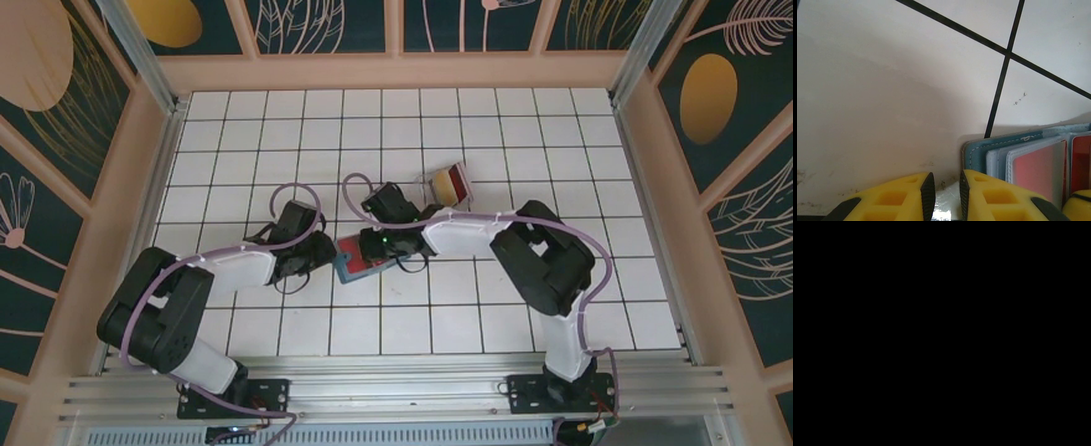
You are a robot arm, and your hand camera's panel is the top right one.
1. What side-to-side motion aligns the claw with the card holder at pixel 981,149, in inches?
Close to 0.7 in right.
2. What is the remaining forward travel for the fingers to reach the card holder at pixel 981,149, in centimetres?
Something like 0.7 cm.
